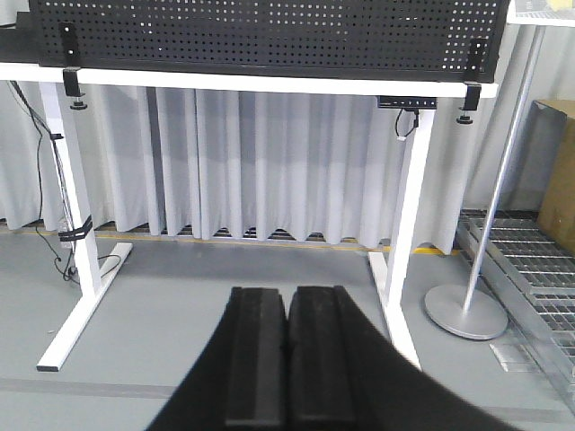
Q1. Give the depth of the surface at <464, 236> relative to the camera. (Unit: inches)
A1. Approximately 75.2 inches

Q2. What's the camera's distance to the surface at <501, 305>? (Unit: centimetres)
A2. Approximately 158.3 centimetres

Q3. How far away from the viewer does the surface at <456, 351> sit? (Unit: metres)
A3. Approximately 1.420 metres

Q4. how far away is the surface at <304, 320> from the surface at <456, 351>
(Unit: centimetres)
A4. Approximately 149.6 centimetres

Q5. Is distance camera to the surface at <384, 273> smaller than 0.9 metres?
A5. No

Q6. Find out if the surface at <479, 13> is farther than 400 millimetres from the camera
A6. Yes

